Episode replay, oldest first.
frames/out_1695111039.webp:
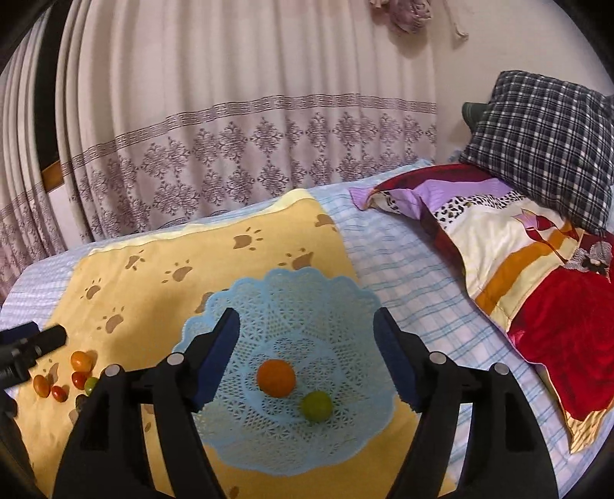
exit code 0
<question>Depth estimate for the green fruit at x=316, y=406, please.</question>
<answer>Close to 16.8 centimeters.</answer>
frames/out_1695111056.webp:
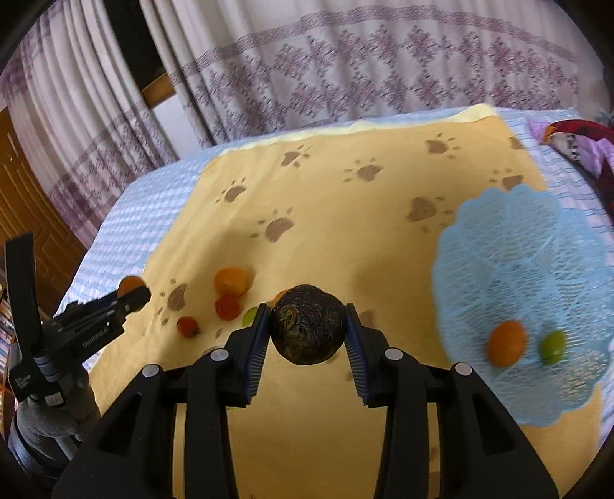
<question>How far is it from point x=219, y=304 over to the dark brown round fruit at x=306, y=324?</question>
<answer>Best guess: 17.0 centimeters.</answer>
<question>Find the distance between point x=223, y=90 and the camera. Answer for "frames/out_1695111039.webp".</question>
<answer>Roughly 60.9 centimeters.</answer>
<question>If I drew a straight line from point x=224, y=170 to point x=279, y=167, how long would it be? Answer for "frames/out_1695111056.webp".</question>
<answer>About 14.1 centimeters, straight-line.</answer>
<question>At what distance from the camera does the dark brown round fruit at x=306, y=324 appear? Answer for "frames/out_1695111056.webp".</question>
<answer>I'd estimate 10.2 centimeters.</answer>
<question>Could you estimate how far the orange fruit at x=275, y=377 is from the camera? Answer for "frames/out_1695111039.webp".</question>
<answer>It's about 18.7 centimeters away.</answer>
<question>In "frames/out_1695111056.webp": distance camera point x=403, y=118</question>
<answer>42.3 centimeters, roughly.</answer>
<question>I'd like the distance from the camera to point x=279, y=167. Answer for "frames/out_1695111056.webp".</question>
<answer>41.4 centimeters or so.</answer>
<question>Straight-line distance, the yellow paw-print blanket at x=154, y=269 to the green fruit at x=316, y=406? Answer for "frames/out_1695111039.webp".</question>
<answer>They're about 39.7 centimeters apart.</answer>
